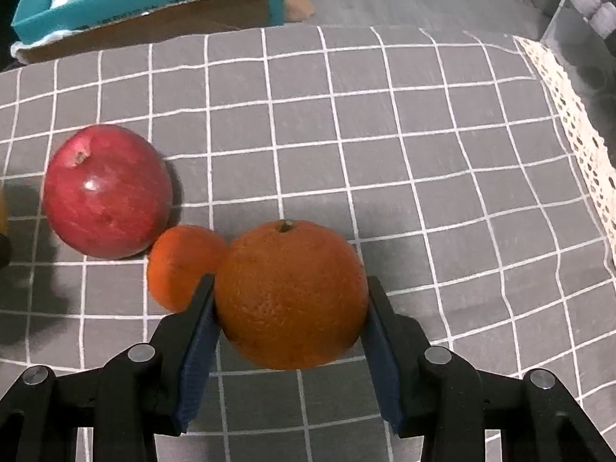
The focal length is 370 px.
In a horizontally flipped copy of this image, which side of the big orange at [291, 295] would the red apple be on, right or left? right
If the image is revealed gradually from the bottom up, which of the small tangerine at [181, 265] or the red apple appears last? the red apple
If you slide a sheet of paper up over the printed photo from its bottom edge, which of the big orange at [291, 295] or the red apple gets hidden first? the big orange
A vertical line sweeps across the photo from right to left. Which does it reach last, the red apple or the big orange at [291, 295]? the red apple
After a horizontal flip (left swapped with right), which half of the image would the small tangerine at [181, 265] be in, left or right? right
